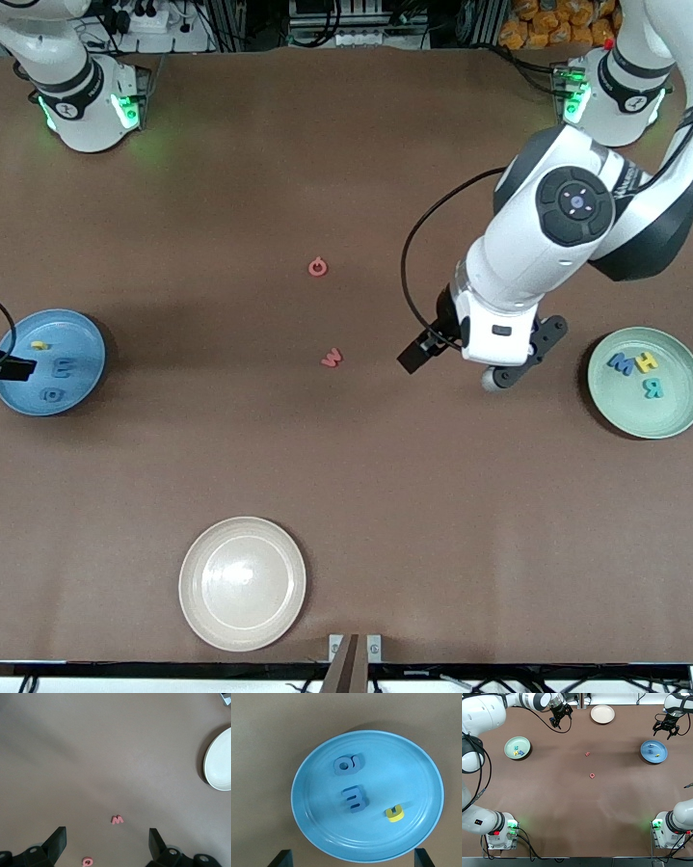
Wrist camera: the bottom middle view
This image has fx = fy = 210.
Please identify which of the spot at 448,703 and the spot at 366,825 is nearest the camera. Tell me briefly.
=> That's the spot at 448,703.
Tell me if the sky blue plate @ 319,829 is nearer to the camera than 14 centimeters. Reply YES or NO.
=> NO
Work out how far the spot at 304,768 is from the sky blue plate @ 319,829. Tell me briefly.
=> They're about 9.8 centimeters apart.
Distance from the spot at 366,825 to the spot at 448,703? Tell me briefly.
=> Around 19.8 centimeters.
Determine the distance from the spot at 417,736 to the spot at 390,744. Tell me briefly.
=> Estimated: 3.7 centimeters.
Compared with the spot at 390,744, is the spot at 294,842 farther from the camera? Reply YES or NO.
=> YES
